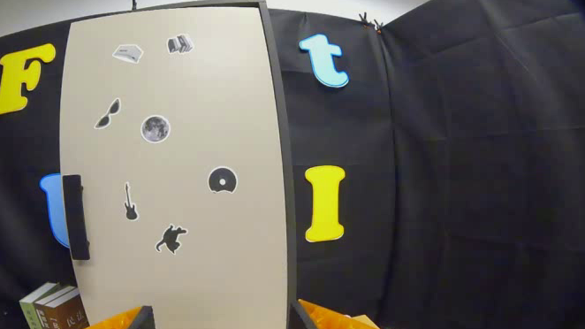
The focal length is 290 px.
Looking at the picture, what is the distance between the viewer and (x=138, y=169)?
1.139ft

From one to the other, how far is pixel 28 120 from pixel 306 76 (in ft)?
3.180

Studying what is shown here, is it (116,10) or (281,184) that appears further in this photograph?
(116,10)

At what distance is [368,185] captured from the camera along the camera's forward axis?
1.014 metres

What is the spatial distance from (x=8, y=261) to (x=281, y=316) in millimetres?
927

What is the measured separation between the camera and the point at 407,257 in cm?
97.7

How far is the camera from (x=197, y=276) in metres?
0.361

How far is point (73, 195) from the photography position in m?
0.304

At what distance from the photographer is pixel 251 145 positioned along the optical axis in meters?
0.394

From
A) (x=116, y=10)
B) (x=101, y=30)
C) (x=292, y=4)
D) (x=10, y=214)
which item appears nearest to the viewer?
(x=101, y=30)

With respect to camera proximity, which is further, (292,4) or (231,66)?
(292,4)

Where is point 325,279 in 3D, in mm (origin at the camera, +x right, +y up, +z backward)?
(142, -466, -952)

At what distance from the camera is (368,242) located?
1.011m

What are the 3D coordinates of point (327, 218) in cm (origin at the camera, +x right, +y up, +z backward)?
(12.6, -20.4, -95.7)

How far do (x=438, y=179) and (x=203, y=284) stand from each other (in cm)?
83.6

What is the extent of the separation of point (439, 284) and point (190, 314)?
0.857 m

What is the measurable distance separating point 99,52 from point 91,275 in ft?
1.316

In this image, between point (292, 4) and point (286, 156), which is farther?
point (292, 4)

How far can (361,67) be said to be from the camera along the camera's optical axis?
3.425 feet

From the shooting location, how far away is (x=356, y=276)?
3.265 ft

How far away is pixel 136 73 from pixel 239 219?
0.290 m

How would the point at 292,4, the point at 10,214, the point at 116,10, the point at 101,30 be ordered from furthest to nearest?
the point at 292,4, the point at 116,10, the point at 10,214, the point at 101,30

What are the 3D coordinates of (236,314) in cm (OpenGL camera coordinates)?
(-7.2, -26.2, -37.3)
